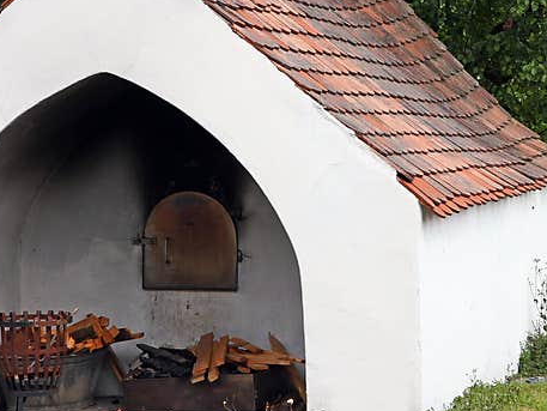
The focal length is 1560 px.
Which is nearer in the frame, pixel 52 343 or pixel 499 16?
pixel 52 343

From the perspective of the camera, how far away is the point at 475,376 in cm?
1242

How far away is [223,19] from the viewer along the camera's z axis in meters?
11.1

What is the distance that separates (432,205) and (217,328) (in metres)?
3.19

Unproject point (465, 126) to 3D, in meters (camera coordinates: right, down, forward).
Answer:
(1.72, -0.71, 13.97)

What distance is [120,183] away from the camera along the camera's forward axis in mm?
13435

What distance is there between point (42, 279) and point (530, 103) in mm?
6156

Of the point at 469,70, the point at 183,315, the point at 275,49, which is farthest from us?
the point at 469,70

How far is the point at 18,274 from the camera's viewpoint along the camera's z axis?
44.1ft

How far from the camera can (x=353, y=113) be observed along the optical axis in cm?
1129

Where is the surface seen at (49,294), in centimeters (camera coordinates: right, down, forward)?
(-192, 76, 1354)

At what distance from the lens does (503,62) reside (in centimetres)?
1703

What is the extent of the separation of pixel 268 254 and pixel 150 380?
145 cm

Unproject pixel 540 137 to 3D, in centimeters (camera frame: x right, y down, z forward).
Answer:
(293, -75, 1710)

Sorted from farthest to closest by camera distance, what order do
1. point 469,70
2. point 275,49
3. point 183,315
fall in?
1. point 469,70
2. point 183,315
3. point 275,49

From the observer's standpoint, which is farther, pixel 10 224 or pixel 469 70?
pixel 469 70

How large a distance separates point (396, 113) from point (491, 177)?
1.10m

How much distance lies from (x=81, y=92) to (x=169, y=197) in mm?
1540

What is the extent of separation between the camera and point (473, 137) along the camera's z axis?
1391cm

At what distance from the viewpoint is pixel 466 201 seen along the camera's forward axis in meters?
11.5

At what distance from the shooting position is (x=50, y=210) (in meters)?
13.5

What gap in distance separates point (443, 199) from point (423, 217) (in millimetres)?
295

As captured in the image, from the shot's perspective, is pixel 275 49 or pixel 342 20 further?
pixel 342 20
